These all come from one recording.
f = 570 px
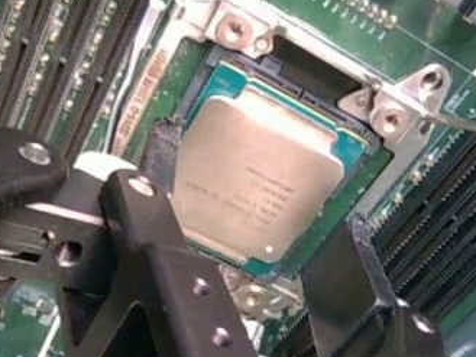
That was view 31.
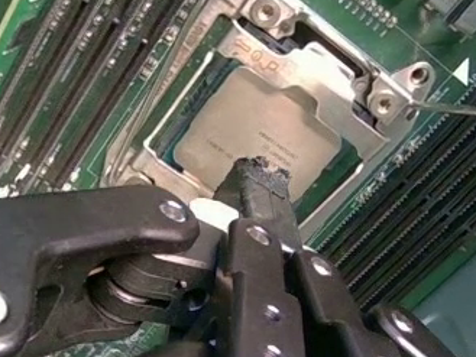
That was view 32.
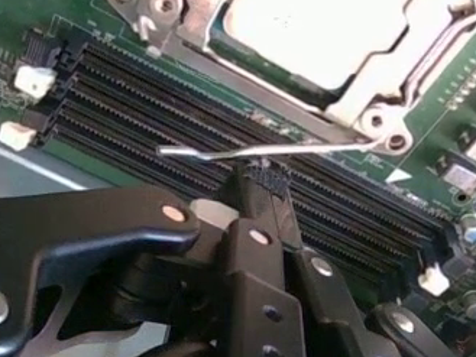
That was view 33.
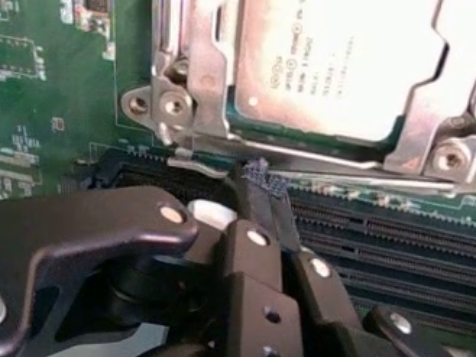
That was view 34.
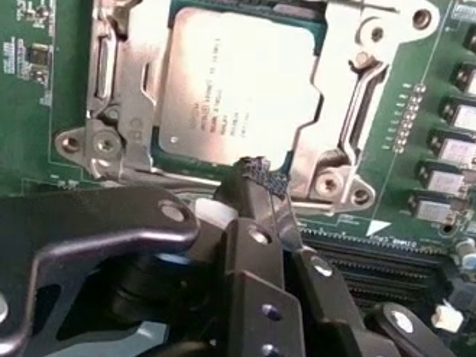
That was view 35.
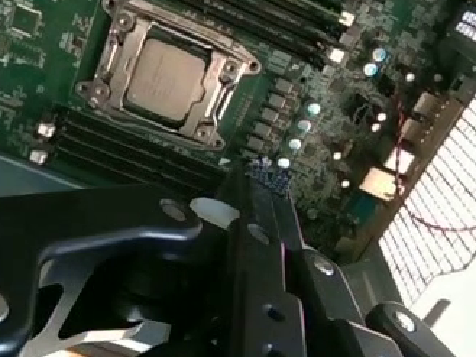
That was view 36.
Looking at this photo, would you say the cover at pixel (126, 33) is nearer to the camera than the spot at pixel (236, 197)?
No.
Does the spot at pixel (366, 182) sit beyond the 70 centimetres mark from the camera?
No.
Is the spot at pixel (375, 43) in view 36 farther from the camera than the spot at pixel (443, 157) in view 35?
Yes.
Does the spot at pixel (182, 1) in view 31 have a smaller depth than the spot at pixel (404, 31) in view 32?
Yes.
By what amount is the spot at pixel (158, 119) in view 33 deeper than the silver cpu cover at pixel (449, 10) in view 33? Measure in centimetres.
About 2.5 centimetres.
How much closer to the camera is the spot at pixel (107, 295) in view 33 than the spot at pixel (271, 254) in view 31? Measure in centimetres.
6.3 centimetres.
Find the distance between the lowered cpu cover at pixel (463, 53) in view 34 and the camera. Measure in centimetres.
About 12.7 centimetres.
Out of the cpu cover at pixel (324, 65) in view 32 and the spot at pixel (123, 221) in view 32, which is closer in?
The spot at pixel (123, 221) in view 32.
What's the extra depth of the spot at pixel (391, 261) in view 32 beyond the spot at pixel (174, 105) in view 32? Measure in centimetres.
About 2.9 centimetres.
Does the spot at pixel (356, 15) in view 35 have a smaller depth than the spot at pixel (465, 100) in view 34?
No.
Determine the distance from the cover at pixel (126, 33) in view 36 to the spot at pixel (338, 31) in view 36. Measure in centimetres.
About 12.4 centimetres.
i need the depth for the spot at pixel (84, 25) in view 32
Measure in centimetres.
About 17.3 centimetres.
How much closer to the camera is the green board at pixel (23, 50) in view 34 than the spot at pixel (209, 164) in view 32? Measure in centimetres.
2.9 centimetres.
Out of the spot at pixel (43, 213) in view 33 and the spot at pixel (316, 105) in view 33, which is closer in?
The spot at pixel (43, 213) in view 33.
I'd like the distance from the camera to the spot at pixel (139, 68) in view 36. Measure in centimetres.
About 35.7 centimetres.
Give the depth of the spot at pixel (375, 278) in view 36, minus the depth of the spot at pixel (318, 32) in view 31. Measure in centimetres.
20.1 centimetres.
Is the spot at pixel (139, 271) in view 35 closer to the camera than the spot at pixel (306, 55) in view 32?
Yes.
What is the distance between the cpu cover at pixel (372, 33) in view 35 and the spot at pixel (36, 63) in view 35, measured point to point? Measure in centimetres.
About 9.6 centimetres.
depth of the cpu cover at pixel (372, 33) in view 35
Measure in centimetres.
About 16.2 centimetres.
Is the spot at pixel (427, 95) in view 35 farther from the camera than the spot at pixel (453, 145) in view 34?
Yes.
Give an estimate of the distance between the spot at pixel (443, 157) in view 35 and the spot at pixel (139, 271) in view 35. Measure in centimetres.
About 10.8 centimetres.
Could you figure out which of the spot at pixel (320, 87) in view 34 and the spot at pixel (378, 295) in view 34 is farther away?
The spot at pixel (378, 295) in view 34.
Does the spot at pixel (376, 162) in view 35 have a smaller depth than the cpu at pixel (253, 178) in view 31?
No.
